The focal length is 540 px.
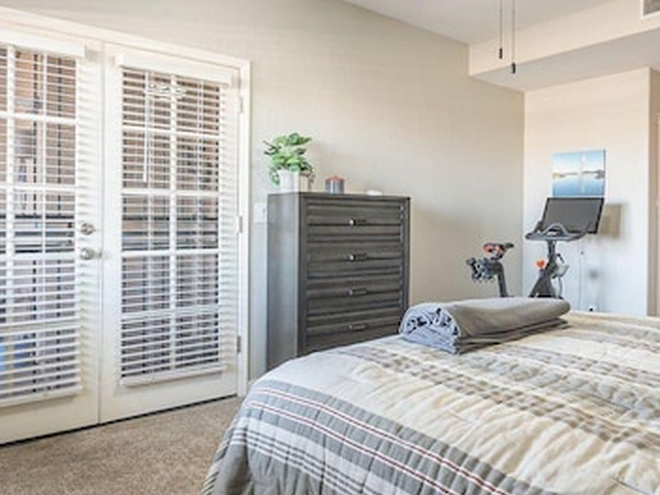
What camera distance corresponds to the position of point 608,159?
4.33m

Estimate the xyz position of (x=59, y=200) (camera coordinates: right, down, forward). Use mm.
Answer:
(-1349, -253, 2981)

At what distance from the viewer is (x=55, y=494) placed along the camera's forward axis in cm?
238

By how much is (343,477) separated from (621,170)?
4.11 metres

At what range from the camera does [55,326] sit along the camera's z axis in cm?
299

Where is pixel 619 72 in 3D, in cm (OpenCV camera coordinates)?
(248, -150, 420)

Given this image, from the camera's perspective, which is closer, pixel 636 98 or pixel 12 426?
pixel 12 426

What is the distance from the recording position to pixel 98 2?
3.02m

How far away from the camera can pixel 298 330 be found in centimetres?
319

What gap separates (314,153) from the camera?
148 inches

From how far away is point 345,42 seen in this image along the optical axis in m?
3.85

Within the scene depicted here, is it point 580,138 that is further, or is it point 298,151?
point 580,138

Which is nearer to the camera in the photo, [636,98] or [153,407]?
[153,407]

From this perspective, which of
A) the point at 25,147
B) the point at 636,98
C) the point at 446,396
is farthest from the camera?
the point at 636,98

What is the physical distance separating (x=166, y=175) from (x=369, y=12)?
6.45 ft

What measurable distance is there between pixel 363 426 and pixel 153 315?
2.33m

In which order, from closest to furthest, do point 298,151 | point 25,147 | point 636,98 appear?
point 25,147
point 298,151
point 636,98

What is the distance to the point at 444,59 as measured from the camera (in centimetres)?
442

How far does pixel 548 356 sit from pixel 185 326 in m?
2.33

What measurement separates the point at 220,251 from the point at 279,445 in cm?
223

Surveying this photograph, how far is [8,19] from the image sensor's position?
282 centimetres

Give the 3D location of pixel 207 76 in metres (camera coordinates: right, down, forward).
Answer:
(-0.71, -1.04, 3.33)

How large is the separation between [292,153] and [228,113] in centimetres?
46
